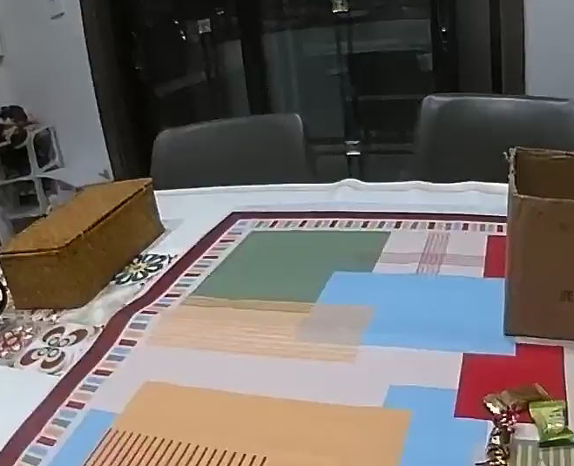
sensor-to-point (x=241, y=374) distance (m): 0.51
lens-to-point (x=77, y=105) distance (m): 2.10
true distance point (x=241, y=374) to point (x=546, y=165) (m): 0.39
point (x=408, y=26) distance to camera (m): 1.63
closer one (point (x=305, y=151), point (x=546, y=165)): point (x=546, y=165)
estimated depth of point (x=64, y=75) (m): 2.07
point (x=96, y=157) observed depth (m): 2.18
